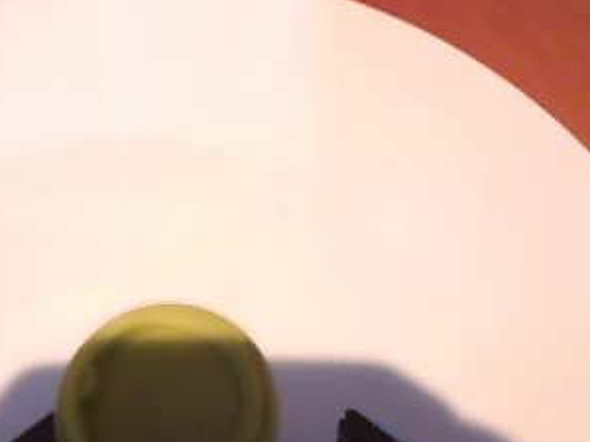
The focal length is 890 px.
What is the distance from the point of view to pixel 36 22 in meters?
0.180

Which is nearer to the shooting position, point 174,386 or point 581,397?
point 174,386

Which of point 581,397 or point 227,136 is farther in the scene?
point 227,136

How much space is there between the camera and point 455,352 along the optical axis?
6.07 inches

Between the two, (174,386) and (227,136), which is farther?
(227,136)

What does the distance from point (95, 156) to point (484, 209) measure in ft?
0.244

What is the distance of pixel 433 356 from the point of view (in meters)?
0.154

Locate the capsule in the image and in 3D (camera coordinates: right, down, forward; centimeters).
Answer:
(168,411), at (-1.7, 2.6, 12.0)

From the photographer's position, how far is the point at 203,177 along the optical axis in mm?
173

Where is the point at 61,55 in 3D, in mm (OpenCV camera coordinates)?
(-47, -34, 179)

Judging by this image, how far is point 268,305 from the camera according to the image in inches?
6.35

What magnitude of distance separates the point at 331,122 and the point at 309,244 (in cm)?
2.4

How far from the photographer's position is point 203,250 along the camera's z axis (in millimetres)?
167

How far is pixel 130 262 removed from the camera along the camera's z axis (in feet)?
0.546

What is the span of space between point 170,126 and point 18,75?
0.033 metres

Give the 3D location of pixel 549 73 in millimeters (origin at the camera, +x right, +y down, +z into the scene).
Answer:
(52, -30, 193)

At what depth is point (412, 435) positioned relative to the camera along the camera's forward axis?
150mm

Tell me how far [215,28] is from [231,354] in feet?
0.263
